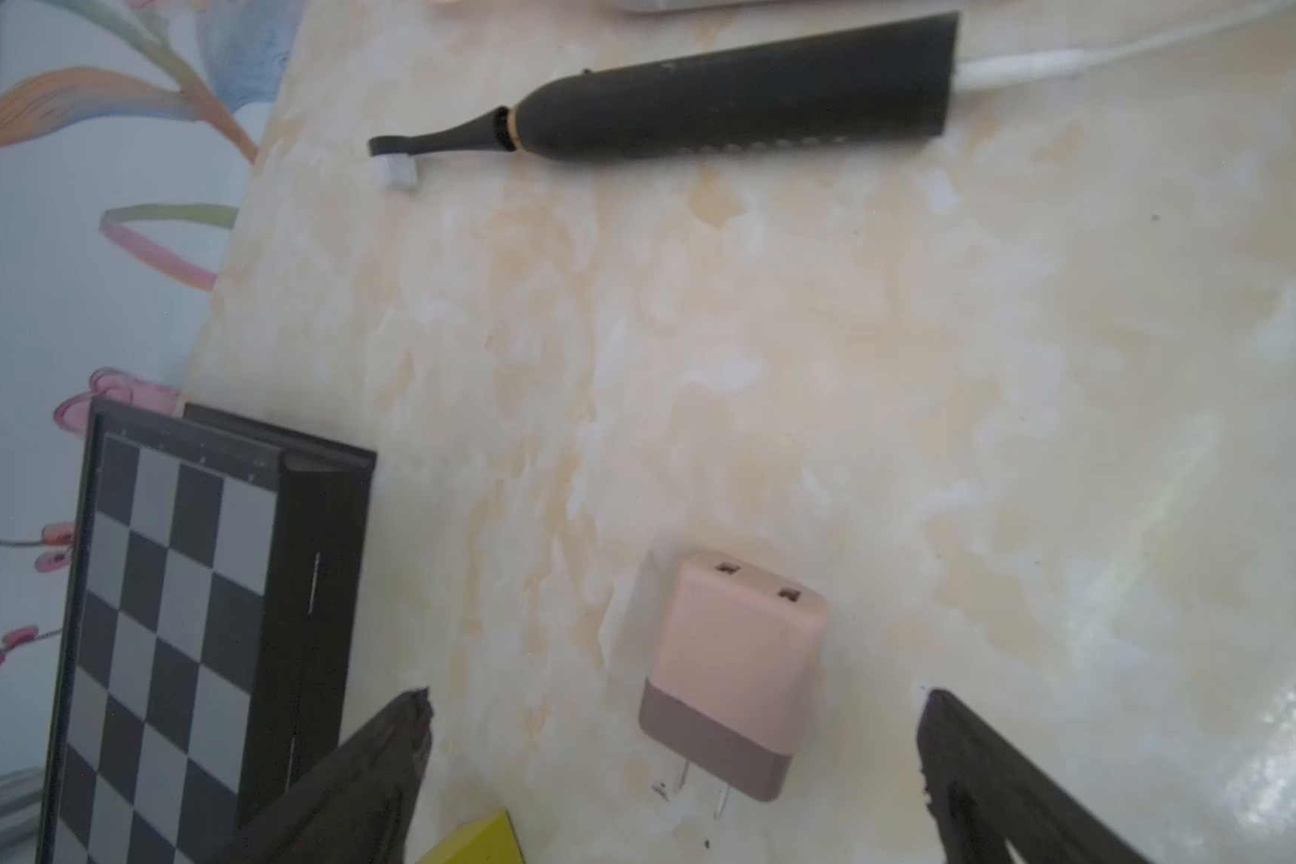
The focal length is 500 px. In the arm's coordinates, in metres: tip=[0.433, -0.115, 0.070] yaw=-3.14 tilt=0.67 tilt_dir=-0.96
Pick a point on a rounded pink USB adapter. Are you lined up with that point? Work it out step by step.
Rounded pink USB adapter: at (746, 623)
Going straight down, the gripper lands at: (732, 661)
Offset right in the image ≈ 0.003 m
Offset up in the image ≈ 0.009 m
Image right, in the arm's axes = (cos(yaw), sin(yaw)) = (cos(-3.14), sin(-3.14)) = (-1.000, -0.002)
Image up, in the arm's axes = (-sin(yaw), cos(yaw)) = (0.002, -1.000)
Move = offset right * image right + offset up * image up = 0.003 * (-1.000, -0.002) + 0.009 * (0.002, -1.000) = (-0.003, -0.009) m
Target = tip + move = (0.433, -0.115) + (-0.003, -0.009) = (0.430, -0.124) m
Distance to move = sqrt((-0.003)^2 + (-0.009)^2) = 0.009 m
Lined up (within 0.02 m)? 0.009 < 0.02, so yes
